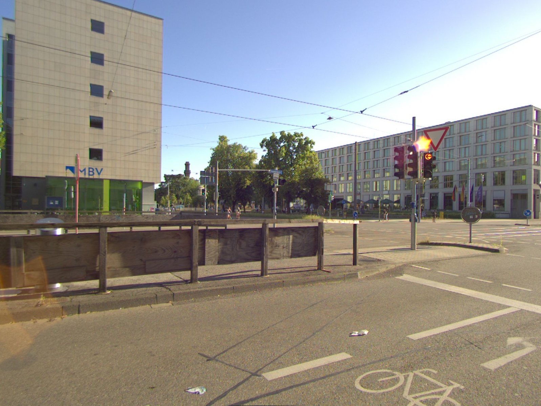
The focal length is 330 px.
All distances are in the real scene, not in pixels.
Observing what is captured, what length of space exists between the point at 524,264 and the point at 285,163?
57.4 metres

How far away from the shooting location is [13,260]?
4.41m

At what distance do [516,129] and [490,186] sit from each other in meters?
12.6

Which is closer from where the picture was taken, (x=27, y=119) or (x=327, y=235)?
(x=327, y=235)

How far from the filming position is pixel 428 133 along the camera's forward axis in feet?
36.6

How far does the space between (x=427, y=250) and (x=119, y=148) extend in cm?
3451

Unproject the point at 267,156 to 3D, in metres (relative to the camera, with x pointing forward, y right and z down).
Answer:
(66.53, -0.60, -9.01)

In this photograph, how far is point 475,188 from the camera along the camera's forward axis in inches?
2903

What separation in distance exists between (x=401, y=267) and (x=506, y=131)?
83.9 metres

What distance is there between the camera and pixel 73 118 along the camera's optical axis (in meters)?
34.3

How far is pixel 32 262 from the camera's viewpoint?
14.9 feet

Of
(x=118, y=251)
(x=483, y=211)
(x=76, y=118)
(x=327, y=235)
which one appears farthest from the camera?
(x=483, y=211)

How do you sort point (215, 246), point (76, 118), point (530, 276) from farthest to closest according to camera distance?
1. point (76, 118)
2. point (530, 276)
3. point (215, 246)

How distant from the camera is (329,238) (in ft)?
49.3

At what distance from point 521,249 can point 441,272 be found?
6.34 m

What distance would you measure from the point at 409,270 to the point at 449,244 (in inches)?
224

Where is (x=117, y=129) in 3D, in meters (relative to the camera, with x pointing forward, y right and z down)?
(36.45, -16.90, -7.76)

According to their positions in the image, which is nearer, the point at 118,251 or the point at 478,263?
the point at 118,251

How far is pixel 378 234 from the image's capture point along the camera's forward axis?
1723cm

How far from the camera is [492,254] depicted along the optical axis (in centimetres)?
1047

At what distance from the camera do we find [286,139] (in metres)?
66.3

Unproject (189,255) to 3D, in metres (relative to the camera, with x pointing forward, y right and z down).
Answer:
(5.66, -1.40, 0.86)
